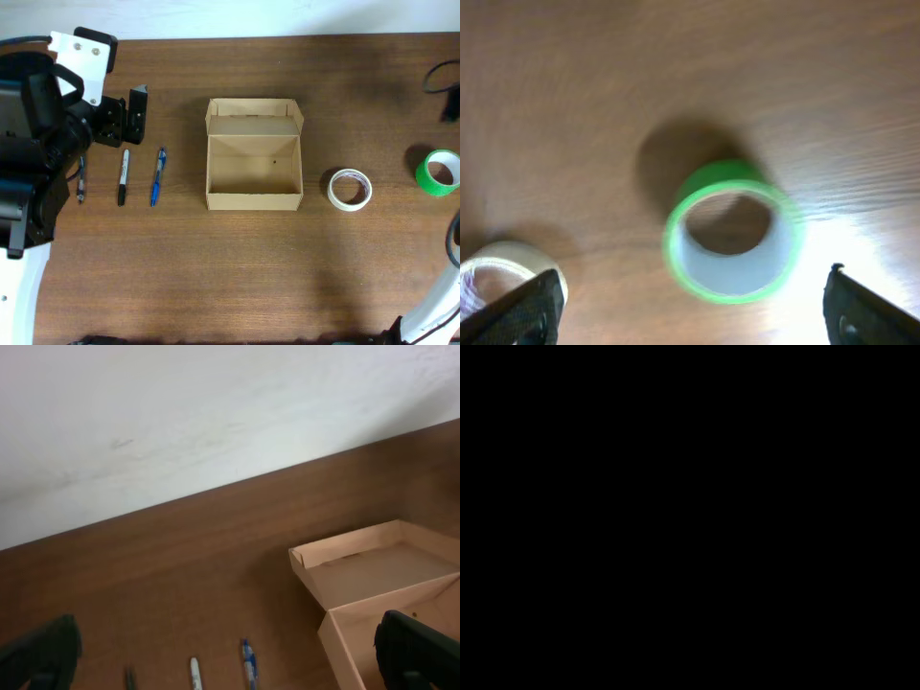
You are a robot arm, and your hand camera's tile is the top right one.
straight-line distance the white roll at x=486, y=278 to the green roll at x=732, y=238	22.2cm
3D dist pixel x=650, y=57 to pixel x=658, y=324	23.1cm
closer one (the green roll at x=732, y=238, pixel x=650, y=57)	pixel x=650, y=57
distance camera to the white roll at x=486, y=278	27.8cm
